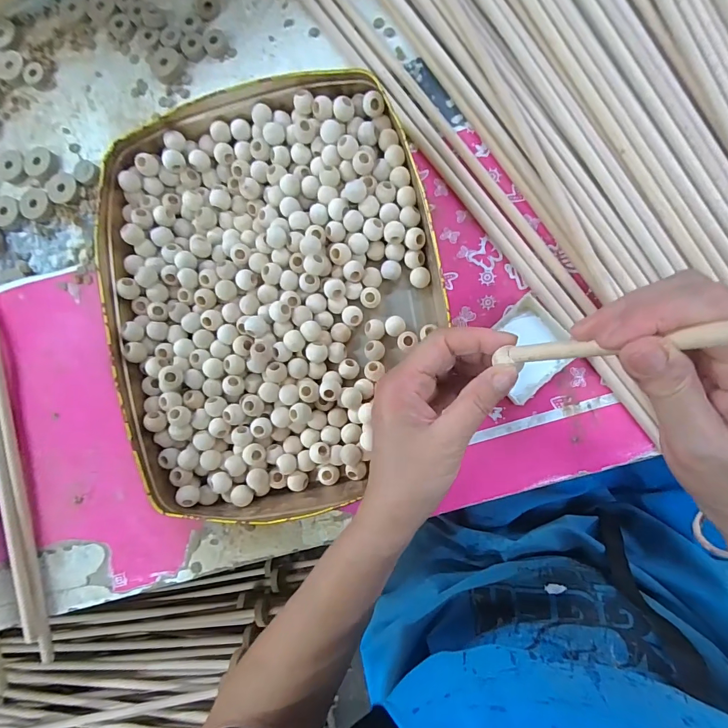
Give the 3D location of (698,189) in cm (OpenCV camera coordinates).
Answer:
(28.2, -14.5, 32.5)

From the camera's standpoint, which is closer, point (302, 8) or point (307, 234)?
point (307, 234)

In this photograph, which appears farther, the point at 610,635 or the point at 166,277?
the point at 166,277

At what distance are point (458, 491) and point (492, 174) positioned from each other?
0.999 feet

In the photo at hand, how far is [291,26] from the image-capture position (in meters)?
0.46

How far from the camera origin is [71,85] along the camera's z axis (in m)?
0.50

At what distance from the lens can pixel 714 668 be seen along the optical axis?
0.29 m

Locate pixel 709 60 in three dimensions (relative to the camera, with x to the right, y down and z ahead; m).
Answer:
(0.293, -0.255, 0.333)

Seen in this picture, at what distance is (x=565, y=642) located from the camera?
0.27 metres

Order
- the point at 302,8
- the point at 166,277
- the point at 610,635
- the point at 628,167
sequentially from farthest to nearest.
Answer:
the point at 302,8
the point at 166,277
the point at 628,167
the point at 610,635

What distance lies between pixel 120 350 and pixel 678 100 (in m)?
0.54

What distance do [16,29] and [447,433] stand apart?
0.67 meters

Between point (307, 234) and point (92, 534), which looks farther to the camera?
point (92, 534)

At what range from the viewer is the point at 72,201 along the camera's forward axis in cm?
47.6

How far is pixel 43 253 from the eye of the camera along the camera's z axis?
483 millimetres

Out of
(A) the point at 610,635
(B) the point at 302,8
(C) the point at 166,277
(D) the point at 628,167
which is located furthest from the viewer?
(B) the point at 302,8

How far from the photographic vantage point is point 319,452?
35.9cm

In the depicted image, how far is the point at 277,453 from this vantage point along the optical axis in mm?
373

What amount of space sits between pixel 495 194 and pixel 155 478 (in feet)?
1.34

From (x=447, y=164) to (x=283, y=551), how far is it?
1.349 feet

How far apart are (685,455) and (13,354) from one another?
602 mm

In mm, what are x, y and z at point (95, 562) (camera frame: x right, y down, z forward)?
(-272, 205, 422)

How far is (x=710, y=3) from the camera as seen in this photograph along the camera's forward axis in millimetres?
339
